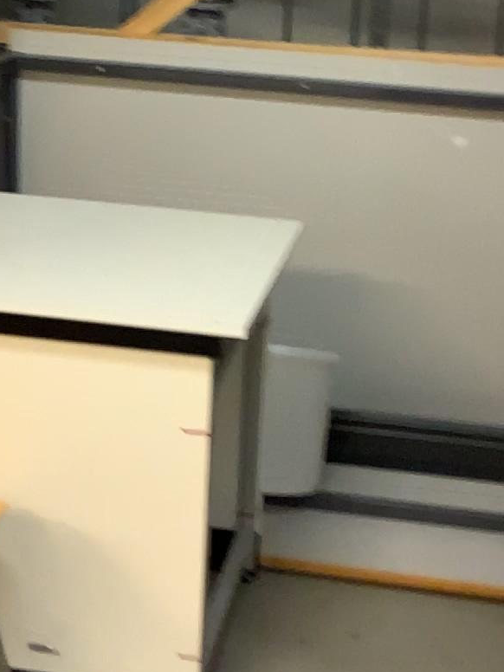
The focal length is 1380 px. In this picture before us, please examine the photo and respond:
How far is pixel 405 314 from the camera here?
11.0 ft

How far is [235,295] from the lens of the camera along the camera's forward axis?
2292 mm

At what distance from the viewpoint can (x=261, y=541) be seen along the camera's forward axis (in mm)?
2985

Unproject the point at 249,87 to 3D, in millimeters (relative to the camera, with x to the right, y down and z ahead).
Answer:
(-6, -587, 3234)

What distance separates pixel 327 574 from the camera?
293cm

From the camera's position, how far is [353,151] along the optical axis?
10.6 feet

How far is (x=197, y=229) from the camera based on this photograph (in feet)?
8.75

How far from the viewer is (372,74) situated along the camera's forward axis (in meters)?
3.17

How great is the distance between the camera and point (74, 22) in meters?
3.64

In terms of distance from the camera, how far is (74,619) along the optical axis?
240cm
